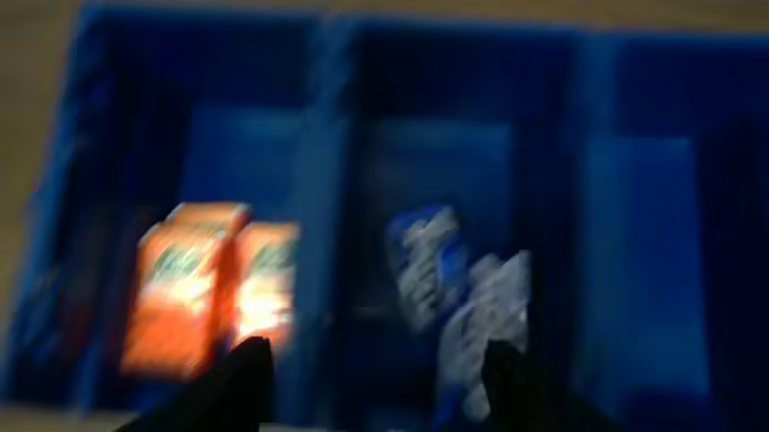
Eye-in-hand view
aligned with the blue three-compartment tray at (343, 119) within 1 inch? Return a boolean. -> False
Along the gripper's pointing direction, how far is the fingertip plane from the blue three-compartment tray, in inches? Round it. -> 3 inches.
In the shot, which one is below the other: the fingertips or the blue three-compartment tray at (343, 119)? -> The fingertips.
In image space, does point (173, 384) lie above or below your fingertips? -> Below.
